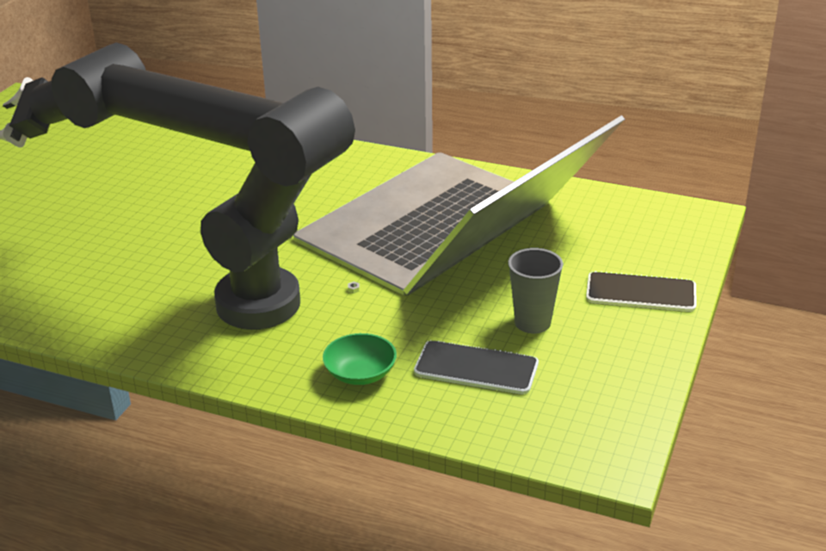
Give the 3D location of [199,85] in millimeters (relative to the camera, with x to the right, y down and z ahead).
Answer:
(-278, -247, 1525)

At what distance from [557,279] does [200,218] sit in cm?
62.1

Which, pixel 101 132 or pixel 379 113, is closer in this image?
pixel 101 132

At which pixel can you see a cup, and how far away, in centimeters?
(534, 287), 154.2 centimeters

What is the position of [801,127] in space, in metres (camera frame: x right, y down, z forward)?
(0.883, -0.335, 2.664)

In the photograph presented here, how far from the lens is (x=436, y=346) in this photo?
1561 mm

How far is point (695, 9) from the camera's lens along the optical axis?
364.5 centimetres

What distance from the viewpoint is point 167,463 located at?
8.188 ft

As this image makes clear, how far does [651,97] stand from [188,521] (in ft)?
7.256

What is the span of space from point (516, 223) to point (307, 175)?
1.646 feet

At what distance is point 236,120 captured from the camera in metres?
1.459

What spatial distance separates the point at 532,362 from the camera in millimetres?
1528

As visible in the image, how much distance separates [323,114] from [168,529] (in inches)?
47.94

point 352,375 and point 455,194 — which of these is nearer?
point 352,375

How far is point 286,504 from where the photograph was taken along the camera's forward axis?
7.835 feet

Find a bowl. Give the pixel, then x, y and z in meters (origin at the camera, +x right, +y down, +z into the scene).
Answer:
[360, 358], at (-0.070, 0.110, 1.549)

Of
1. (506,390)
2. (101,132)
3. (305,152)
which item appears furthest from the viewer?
(101,132)

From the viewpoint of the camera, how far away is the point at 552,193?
1834 mm

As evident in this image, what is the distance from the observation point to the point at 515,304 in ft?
5.186
